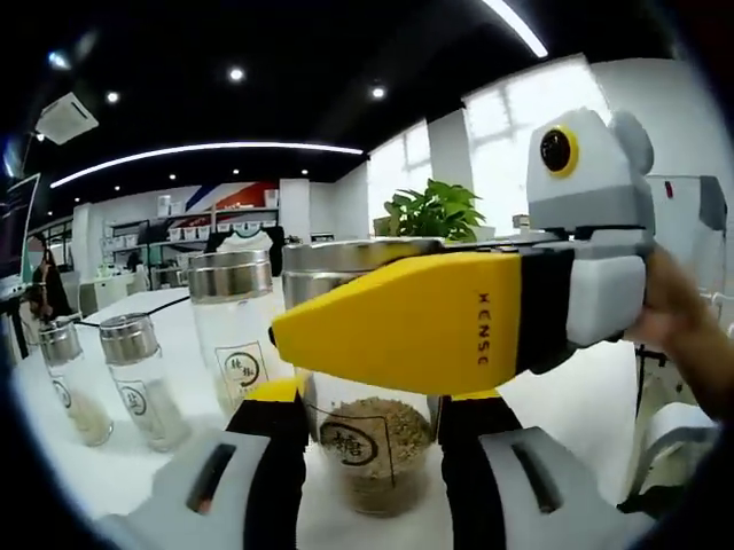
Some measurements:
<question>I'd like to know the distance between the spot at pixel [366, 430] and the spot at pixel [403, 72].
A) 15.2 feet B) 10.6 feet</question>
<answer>B)</answer>
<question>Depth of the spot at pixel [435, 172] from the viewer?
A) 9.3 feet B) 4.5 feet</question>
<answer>A)</answer>
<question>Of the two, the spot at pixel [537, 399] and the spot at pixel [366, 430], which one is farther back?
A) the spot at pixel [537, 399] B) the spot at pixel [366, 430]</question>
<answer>A)</answer>
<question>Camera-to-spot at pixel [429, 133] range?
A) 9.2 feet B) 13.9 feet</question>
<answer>A)</answer>
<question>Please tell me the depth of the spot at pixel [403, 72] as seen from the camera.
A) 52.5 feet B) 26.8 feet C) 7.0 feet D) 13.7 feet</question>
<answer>C)</answer>
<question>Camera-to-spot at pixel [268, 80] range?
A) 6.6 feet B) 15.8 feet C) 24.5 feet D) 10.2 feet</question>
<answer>A)</answer>
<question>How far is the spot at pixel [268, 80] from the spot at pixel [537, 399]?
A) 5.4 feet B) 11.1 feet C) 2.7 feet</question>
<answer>B)</answer>
